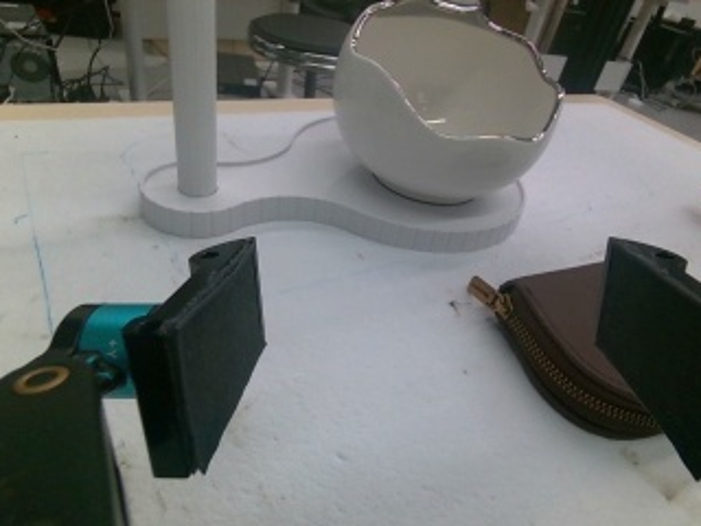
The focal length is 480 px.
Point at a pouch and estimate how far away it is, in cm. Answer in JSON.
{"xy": [544, 305], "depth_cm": 21.6}
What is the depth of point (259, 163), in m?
0.293
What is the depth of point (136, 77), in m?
1.575
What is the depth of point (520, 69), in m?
0.307
